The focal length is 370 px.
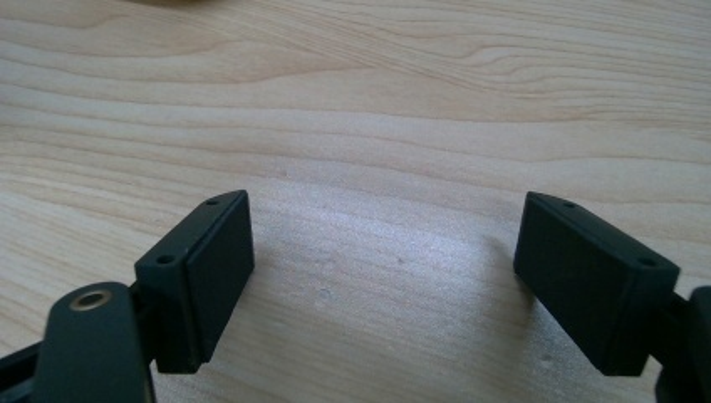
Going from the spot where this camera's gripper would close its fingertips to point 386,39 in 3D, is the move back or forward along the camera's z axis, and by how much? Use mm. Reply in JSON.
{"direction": "forward", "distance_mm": 34}

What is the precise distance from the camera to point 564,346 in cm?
9.2

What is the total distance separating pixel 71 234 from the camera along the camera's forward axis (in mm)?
106

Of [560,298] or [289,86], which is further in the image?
[289,86]

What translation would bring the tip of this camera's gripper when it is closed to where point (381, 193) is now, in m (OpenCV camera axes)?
(-0.001, -0.009, 0.001)

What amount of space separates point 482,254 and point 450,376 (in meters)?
0.03

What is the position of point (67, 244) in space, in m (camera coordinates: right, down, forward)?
(-0.083, 0.012, 0.105)

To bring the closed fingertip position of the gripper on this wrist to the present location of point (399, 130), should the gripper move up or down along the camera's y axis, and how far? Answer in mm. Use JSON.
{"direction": "up", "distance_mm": 31}

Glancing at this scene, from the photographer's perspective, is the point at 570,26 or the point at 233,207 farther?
the point at 570,26

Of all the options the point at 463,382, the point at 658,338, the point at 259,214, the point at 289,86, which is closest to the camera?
the point at 658,338

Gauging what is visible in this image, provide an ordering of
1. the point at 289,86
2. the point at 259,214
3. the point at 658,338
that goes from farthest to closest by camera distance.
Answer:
the point at 289,86, the point at 259,214, the point at 658,338

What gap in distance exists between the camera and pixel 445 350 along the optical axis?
92mm

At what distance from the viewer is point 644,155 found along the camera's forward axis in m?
0.12

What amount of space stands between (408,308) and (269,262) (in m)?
0.04

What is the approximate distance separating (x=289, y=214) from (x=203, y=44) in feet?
0.28

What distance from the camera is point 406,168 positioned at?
4.63 inches

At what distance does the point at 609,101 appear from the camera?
0.13m

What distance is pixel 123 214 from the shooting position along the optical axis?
0.359 feet

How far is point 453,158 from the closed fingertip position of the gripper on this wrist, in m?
0.03

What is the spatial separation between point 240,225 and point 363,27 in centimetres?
10.7

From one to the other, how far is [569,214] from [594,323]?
0.071 ft

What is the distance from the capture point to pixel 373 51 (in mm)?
143

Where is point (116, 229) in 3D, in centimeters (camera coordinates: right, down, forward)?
(-7.0, 0.8, 10.7)

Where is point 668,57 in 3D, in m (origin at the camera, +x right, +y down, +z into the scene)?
(0.123, -0.056, 0.142)

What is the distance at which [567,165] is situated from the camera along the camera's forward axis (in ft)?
0.39

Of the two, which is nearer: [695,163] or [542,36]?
[695,163]

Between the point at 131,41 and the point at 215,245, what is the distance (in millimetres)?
123
